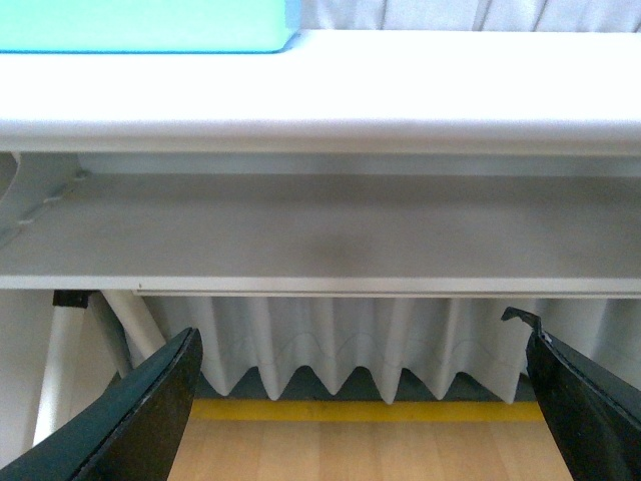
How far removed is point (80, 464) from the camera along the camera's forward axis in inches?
2.34

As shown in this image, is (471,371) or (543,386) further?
(471,371)

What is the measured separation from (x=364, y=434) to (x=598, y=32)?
30.42 inches

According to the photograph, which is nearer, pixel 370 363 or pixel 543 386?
pixel 543 386

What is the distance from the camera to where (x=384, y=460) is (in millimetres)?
770

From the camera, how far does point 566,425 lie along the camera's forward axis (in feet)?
0.274

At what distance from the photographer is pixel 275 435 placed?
2.649 ft

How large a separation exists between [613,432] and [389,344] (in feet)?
2.427

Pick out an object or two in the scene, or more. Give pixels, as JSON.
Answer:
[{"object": "teal box", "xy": [141, 24]}]

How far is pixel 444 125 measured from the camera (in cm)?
21.3

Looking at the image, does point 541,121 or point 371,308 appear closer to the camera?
point 541,121

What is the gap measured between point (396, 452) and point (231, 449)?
0.325 metres

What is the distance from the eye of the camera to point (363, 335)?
82.9cm

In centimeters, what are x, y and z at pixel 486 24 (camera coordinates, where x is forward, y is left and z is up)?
(52.0, -21.8, 29.1)

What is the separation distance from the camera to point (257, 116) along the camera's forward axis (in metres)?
0.216

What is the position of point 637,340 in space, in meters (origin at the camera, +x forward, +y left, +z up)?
(0.736, -0.589, -0.174)

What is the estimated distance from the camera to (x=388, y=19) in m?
0.528

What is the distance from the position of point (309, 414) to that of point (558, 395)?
0.821 metres
